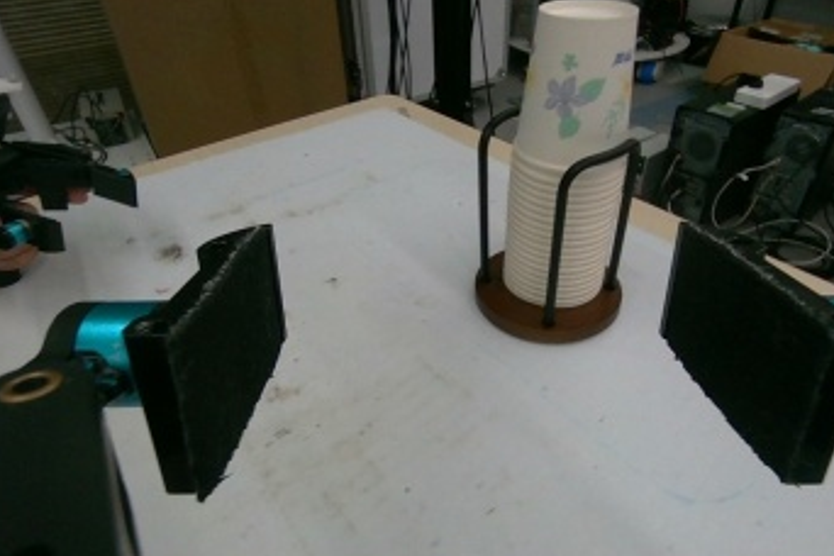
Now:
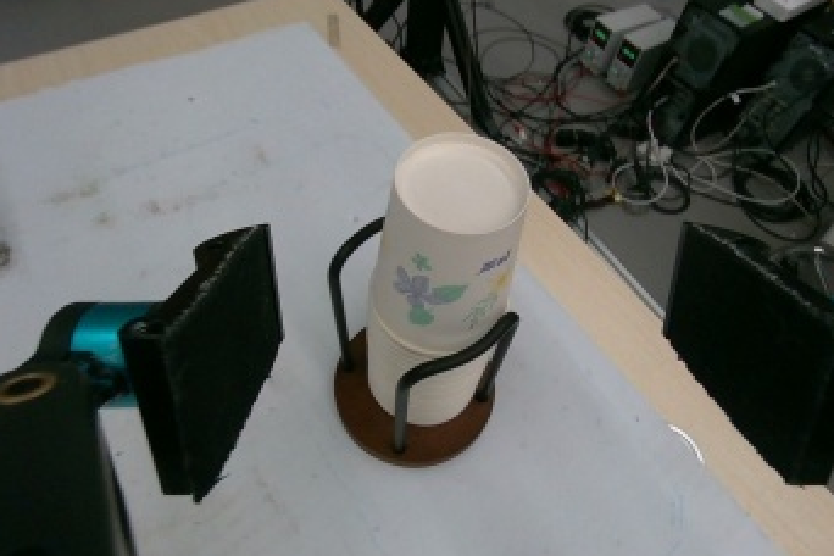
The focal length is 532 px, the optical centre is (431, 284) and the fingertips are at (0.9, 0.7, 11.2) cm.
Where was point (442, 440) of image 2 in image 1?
[581, 319]
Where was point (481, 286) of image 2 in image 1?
[614, 82]
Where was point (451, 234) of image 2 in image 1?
[592, 22]
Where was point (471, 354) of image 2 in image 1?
[612, 154]
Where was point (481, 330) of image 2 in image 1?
[614, 142]
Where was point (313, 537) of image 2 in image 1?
[487, 399]
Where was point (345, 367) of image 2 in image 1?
[483, 279]
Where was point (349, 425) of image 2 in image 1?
[497, 320]
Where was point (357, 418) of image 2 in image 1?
[503, 308]
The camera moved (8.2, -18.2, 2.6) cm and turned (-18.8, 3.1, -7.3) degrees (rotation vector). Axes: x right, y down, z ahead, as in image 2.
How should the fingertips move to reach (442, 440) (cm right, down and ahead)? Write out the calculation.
In image 1: (581, 319)
Lens distortion: small
Corrected for the turn = (581, 319) rotated by (18.8, -3.1, 7.3) degrees = (559, 160)
Parallax in y = 160 - 440 = -280 px
Pixels from centre = 160 - 284 = -124 px
Depth = (focal length × move down - pixels from centre × move ahead) / parallax = (532 × (-18.2) - (-124) × 2.6) / (-280) = (-9682.4 - (-322.4)) / (-280) = -9360 / (-280) = 33.4 cm
Right of the camera = (x - centre x) × depth / focal length = (442 - 431) × 33.4 / 532 = 0.7 cm
Down from the camera = (y - centre y) × depth / focal length = (440 - 284) × 33.4 / 532 = 9.8 cm
Offset = (right, down, depth) - fingertips = (0.7, 9.8, 33.4) - (0.9, 0.7, 11.2) = (-0.2, 9.1, 22.2) cm
Is that point where the fingertips would close? no
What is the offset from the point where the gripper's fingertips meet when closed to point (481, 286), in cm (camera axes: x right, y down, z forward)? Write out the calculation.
In image 1: (614, 82)
Lens distortion: small
Corrected for the turn = (614, 82) rotated by (18.8, -3.1, 7.3) degrees = (656, -117)
Parallax in y = -117 - 286 = -403 px
Pixels from centre = -117 - 284 = -401 px
Depth = (focal length × move down - pixels from centre × move ahead) / parallax = (532 × (-18.2) - (-401) × 2.6) / (-403) = (-9682.4 - (-1042.6)) / (-403) = -8639.8 / (-403) = 21.4 cm
Right of the camera = (x - centre x) × depth / focal length = (481 - 431) × 21.4 / 532 = 2.0 cm
Down from the camera = (y - centre y) × depth / focal length = (286 - 284) × 21.4 / 532 = 0.1 cm
Offset = (right, down, depth) - fingertips = (2.0, 0.1, 21.4) - (0.9, 0.7, 11.2) = (1.1, -0.6, 10.2) cm
Is that point where the fingertips would close? no
